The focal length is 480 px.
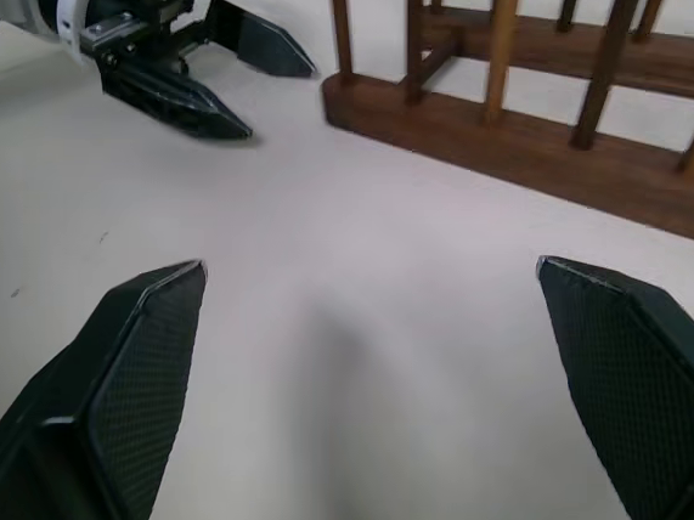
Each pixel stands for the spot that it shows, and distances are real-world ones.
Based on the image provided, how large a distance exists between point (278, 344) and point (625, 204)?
0.443 feet

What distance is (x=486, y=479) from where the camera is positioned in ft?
0.41

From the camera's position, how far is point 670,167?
6.77 inches

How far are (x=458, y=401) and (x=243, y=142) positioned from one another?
169 mm

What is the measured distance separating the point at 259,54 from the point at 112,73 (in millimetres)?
89

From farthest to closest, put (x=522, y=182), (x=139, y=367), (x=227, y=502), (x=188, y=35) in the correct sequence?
(x=188, y=35) > (x=522, y=182) > (x=227, y=502) > (x=139, y=367)

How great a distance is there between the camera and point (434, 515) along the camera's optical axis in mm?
125

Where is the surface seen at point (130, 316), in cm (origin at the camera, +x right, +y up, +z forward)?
(-3.2, -0.8, 6.9)

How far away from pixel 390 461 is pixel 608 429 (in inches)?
2.82

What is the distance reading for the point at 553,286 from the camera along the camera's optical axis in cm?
9.7

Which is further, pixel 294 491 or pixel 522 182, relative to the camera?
pixel 522 182

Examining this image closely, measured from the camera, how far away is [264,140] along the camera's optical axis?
24.6 centimetres

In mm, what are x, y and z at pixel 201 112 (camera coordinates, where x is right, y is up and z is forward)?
(-73, 74, 234)

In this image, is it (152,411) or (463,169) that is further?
(463,169)

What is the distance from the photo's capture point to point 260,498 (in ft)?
0.43

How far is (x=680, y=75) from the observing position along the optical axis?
0.744 ft

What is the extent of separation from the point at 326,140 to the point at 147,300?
0.18 metres

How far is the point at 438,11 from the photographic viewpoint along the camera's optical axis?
286 millimetres

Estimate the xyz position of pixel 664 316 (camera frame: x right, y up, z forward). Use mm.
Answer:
(46, -8, 71)

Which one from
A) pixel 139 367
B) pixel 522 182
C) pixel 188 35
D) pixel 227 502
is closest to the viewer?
pixel 139 367

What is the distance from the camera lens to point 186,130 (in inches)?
9.79

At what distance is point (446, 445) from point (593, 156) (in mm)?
120

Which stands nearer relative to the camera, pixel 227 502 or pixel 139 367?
pixel 139 367
